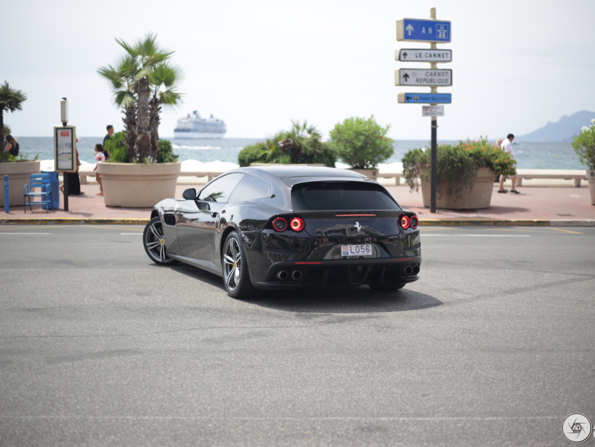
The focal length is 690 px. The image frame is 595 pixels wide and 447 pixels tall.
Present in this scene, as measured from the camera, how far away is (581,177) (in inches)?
1135

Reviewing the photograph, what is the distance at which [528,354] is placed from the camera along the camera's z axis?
524cm

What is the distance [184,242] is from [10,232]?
6236mm

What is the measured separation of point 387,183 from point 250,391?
27077 mm

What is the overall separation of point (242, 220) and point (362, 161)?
561 inches

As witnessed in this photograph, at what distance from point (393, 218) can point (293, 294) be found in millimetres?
1407

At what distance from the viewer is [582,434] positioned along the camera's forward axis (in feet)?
12.3

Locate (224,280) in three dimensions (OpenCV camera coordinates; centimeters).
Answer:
(-80, 62, 751)

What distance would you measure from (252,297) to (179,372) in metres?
2.59

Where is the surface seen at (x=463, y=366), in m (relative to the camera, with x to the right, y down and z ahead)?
(1.19, 1.03, 4.93)

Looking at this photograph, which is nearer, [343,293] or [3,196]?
[343,293]

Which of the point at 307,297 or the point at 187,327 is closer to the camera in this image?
the point at 187,327

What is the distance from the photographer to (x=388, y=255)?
23.3ft

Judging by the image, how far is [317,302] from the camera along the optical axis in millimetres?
7186

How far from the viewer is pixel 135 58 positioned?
62.4 ft

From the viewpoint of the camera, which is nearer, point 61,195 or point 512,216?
point 512,216

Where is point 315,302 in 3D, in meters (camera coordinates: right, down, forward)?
(0.19, 0.82, 7.22)

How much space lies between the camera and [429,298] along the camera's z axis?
7.41 m

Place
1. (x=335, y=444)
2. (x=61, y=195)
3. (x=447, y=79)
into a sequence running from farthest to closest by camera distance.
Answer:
(x=61, y=195) > (x=447, y=79) > (x=335, y=444)

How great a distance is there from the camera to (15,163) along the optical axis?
17601mm

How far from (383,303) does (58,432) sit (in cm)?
408

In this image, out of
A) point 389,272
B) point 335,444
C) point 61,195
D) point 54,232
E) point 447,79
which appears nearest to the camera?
point 335,444

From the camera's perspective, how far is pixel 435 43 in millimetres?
16563
